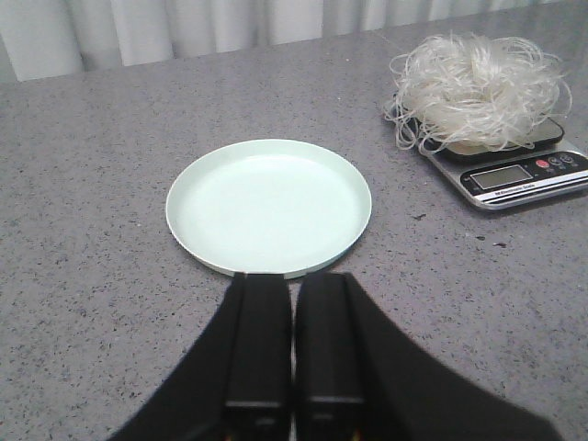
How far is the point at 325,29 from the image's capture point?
76.0 cm

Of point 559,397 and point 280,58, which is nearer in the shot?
point 559,397

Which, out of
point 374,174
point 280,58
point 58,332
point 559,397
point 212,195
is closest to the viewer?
point 559,397

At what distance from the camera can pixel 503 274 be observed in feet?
1.190

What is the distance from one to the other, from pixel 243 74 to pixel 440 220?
367mm

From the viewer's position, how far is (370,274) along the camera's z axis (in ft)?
1.186

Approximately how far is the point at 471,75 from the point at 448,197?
0.118 meters

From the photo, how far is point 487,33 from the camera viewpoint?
2.494 ft

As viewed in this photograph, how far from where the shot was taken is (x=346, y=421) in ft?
0.256

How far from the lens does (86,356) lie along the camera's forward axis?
0.309 m

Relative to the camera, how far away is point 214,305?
13.39 inches

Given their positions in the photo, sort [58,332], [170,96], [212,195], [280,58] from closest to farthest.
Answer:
1. [58,332]
2. [212,195]
3. [170,96]
4. [280,58]

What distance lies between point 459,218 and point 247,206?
0.195 metres

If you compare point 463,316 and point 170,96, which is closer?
point 463,316

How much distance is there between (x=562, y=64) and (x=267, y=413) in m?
0.747

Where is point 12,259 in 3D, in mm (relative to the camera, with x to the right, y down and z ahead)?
(-234, 49, 377)

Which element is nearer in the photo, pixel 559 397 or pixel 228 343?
pixel 228 343

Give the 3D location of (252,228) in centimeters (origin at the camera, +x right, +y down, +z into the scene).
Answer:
(-3.8, 2.5, 39.7)

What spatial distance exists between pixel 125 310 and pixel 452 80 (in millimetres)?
356

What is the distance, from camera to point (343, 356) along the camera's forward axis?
87 millimetres

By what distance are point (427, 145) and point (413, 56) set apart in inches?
3.96

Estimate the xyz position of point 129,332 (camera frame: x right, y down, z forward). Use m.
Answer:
(-0.118, 0.094, 0.324)

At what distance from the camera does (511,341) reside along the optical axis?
1.040 feet
